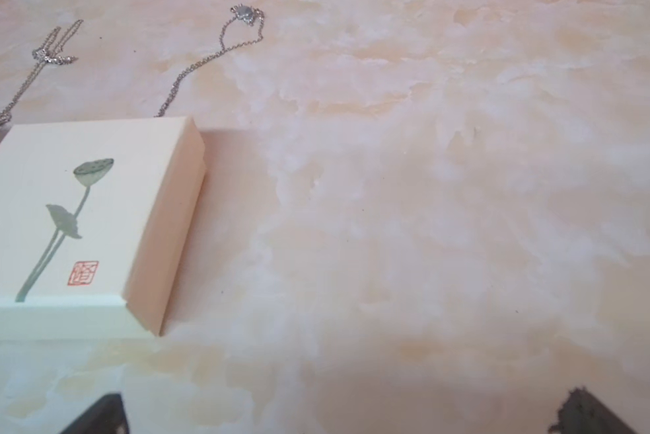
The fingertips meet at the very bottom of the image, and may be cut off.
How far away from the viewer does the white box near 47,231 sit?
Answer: I'd estimate 168 mm.
